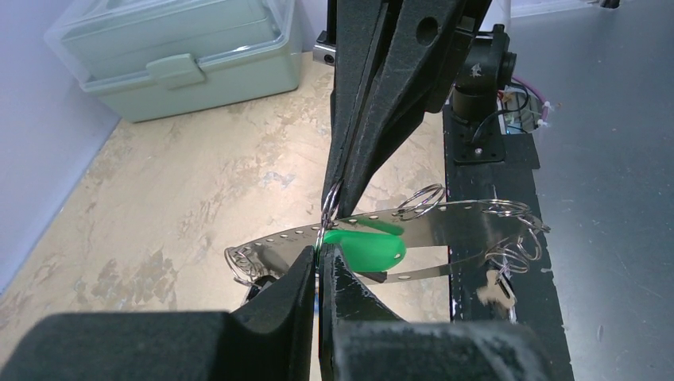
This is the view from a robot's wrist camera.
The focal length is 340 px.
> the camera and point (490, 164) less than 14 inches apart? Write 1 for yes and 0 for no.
0
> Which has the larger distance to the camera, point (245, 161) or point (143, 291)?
Probably point (245, 161).
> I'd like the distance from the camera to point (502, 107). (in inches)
I'd say 21 inches.
